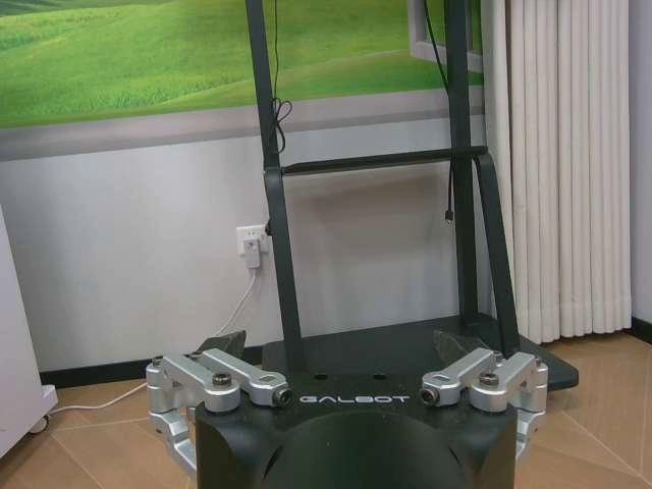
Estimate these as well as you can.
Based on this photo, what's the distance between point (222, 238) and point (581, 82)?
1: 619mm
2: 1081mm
2
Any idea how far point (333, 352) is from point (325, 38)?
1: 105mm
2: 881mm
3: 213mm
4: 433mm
2
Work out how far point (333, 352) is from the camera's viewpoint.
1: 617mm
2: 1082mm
2
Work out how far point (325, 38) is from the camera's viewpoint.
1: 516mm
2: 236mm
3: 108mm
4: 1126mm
4
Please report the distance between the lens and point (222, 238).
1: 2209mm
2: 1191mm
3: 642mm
2
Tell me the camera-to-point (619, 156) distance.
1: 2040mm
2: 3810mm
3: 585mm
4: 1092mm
4
